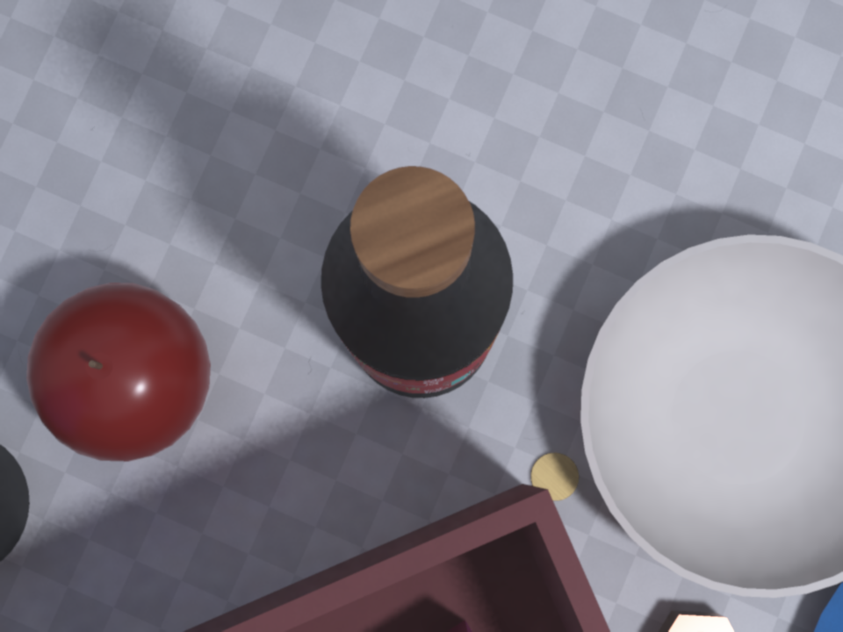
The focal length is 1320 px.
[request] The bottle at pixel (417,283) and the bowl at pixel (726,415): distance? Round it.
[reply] 10 inches
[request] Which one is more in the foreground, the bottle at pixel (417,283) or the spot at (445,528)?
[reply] the bottle at pixel (417,283)
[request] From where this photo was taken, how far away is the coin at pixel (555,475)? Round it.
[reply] 21 inches
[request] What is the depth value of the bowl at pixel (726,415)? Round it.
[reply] 21 inches
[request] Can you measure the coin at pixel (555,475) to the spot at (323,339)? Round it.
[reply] 4 inches
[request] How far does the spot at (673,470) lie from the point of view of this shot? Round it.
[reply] 21 inches
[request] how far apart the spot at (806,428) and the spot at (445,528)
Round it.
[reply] 7 inches
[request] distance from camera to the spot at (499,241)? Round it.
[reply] 16 inches
